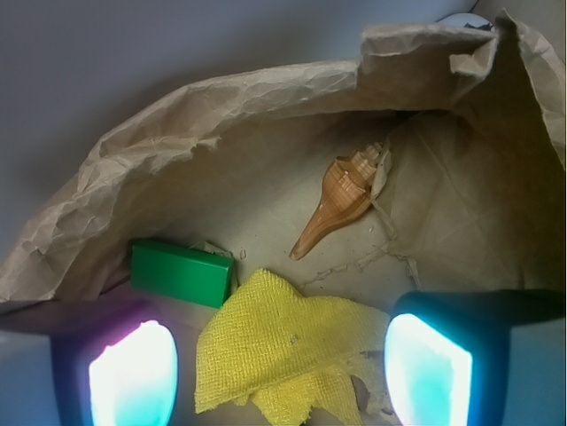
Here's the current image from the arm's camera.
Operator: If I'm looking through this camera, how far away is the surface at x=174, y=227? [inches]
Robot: 7.5
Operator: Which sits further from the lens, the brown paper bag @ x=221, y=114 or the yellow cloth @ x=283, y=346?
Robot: yellow cloth
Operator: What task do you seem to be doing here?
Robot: I seem to be reaching into a paper bag to pick up or place items.
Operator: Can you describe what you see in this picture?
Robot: An orange-brown spiral shell, a green block and a piece of yellow fabric lie in a crumpled brown paper bag, with two glowing gripper fingers at the bottom edge.
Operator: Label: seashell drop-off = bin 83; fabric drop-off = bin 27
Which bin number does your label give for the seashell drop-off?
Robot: The seashell drop-off is bin 83.
